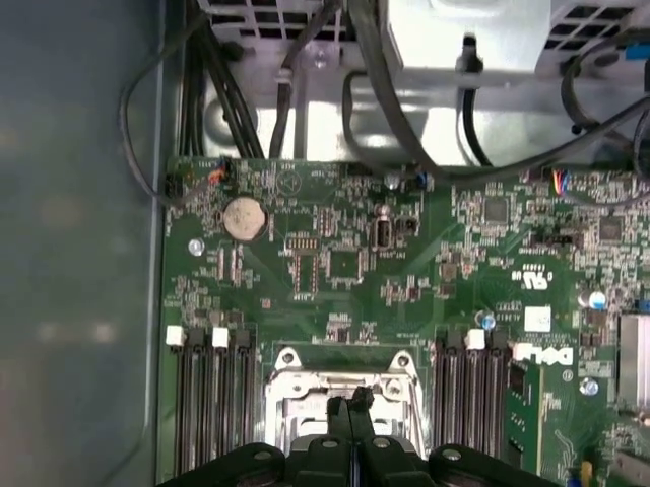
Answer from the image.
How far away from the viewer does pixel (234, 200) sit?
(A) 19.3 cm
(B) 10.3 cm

(A) 19.3 cm

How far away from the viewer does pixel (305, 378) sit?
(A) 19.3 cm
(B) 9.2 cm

(A) 19.3 cm

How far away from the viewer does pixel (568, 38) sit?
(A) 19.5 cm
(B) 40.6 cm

(A) 19.5 cm

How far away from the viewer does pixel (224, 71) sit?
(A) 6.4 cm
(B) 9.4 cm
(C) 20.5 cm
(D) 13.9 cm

(C) 20.5 cm

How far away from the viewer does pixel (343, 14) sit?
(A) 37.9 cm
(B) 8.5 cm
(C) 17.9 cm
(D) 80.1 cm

(C) 17.9 cm

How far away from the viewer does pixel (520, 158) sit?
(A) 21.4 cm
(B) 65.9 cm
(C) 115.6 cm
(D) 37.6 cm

(A) 21.4 cm

